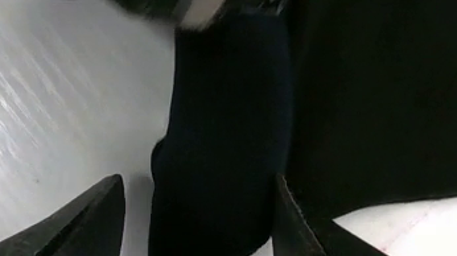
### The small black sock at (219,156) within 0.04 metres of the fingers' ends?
yes

